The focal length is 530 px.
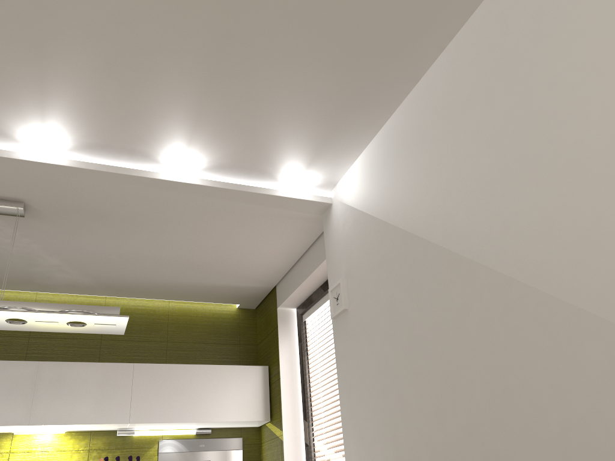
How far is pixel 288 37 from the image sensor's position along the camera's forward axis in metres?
2.20

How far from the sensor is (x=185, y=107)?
254cm

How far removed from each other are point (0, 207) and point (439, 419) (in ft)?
8.39

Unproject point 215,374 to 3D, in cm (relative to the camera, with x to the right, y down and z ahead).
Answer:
(-72, 113, 418)

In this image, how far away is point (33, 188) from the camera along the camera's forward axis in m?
2.90

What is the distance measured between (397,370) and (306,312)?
6.23 ft

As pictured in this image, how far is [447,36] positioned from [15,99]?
193 centimetres

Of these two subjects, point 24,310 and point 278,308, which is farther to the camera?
point 278,308

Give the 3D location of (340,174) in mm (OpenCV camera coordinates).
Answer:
(194, -329, 3157)

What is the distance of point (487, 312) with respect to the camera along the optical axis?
188cm

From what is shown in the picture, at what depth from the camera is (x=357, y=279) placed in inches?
112

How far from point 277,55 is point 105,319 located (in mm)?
1654

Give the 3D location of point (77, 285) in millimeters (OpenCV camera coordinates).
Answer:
(-1789, 427, 4137)

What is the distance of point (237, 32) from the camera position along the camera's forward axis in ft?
7.08

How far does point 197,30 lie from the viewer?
214cm

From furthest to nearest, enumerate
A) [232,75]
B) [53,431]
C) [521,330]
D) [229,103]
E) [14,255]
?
[53,431] > [14,255] > [229,103] > [232,75] > [521,330]

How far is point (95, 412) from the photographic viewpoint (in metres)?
3.75

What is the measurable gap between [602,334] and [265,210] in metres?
2.17

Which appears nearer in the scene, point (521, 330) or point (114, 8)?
point (521, 330)

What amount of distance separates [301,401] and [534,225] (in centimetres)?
284

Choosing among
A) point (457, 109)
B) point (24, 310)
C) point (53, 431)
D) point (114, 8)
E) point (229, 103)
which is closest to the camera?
point (114, 8)

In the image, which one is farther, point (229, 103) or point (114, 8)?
point (229, 103)

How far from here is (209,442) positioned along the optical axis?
4238 millimetres
